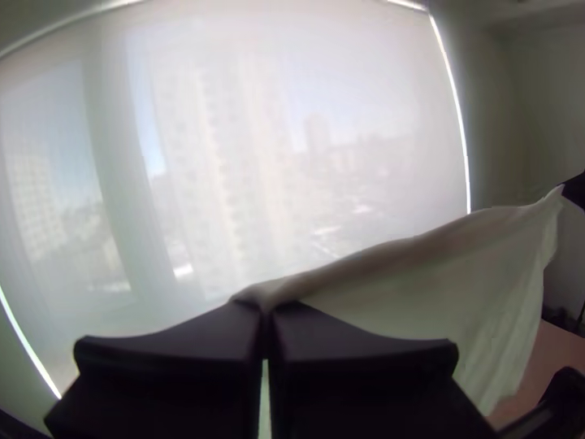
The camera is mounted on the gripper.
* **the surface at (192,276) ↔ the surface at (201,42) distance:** 0.681 meters
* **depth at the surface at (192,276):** 0.758 meters
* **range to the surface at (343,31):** 0.794 meters
